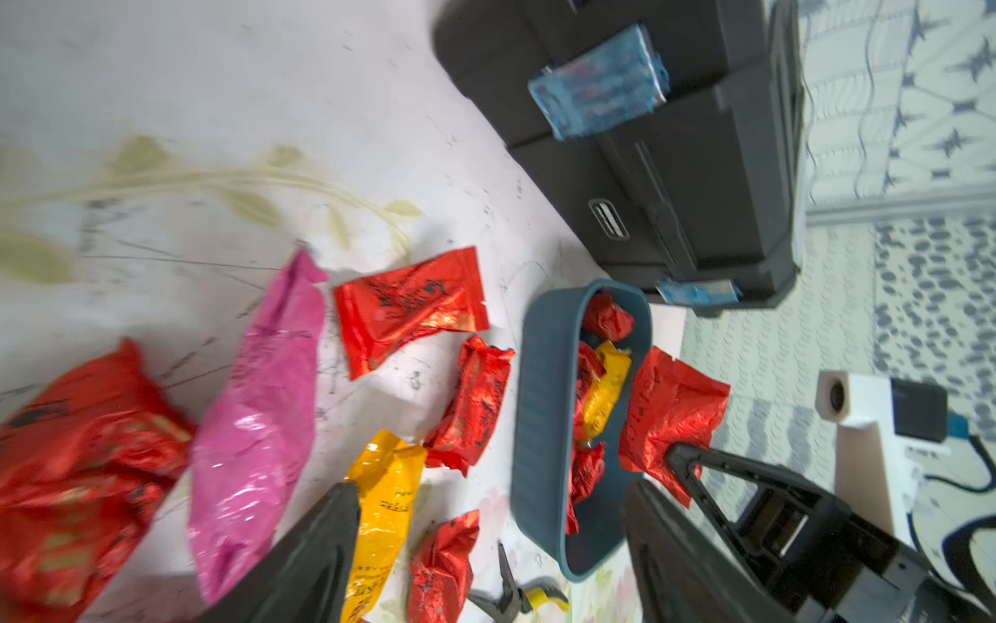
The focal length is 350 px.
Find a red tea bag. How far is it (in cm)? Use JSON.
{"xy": [454, 444], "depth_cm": 24.0}
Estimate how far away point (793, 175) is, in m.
0.293
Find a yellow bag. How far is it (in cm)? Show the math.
Location: (617, 362)
Opposite edges: (595, 436), (615, 347)
Span in the image = sqrt((615 - 595)**2 + (436 - 347)**2) = 91 px
Actual span ~ 10.3 cm
Depth = focal length * actual span / span in the image = 350 * 10.3 / 91 = 39.6 cm
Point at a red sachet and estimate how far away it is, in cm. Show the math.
Location: (399, 306)
Opposite edges: (342, 333), (483, 291)
Span in the image = sqrt((483 - 342)**2 + (333 - 291)**2) = 147 px
Actual span ~ 8.9 cm
Depth = focal length * actual span / span in the image = 350 * 8.9 / 147 = 21.2 cm
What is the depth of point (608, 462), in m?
0.408
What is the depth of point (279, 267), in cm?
18.8
